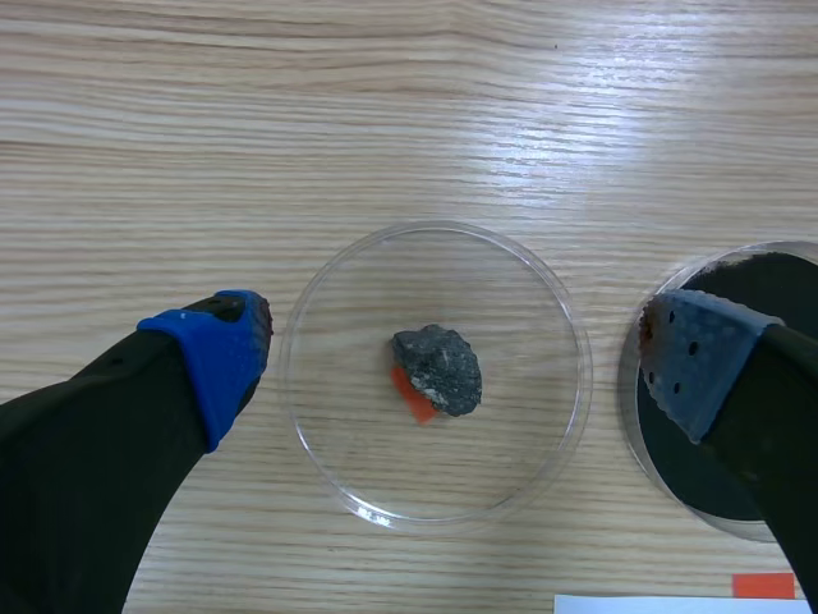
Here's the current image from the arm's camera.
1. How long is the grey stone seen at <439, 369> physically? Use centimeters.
around 3.0 cm
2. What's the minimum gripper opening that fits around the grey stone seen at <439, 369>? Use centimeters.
My estimate is 2.0 cm.
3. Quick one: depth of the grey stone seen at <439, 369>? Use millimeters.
142 mm or so.
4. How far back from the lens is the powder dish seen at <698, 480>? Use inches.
Around 6.0 in.
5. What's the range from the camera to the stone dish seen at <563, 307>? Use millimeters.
The depth is 155 mm.
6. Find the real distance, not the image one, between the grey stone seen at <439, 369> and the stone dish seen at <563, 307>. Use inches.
1.8 in
